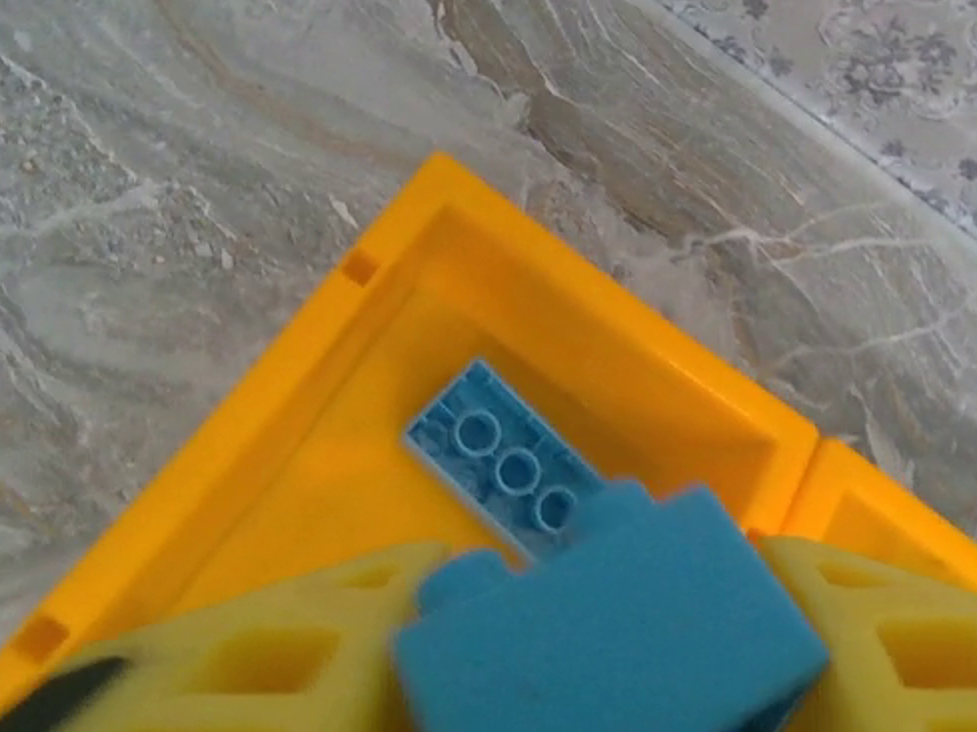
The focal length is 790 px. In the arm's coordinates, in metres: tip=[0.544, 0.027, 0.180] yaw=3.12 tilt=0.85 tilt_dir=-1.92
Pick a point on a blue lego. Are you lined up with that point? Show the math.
Blue lego: pixel (646, 649)
Spot straight below the gripper: (602, 584)
Gap right in the image: about -0.007 m (as if seen from straight overhead; perspective puts the point's pixel right of the landing spot)
Gap up in the image: about -0.005 m
Image right, in the arm's axes = (cos(yaw), sin(yaw)) = (cos(3.12), sin(3.12)) = (-1.000, 0.022)
Image up, in the arm's axes = (-sin(yaw), cos(yaw)) = (-0.022, -1.000)
Move = gap right * image right + gap up * image up = -0.007 * (-1.000, 0.022) + (-0.005) * (-0.022, -1.000) = (0.007, 0.005) m
New position = tip + move = (0.544, 0.027) + (0.007, 0.005) = (0.551, 0.032) m
Distance to move = sqrt(0.007^2 + 0.005^2) = 0.009 m
Lined up (within 0.02 m)? 0.009 < 0.02, so yes
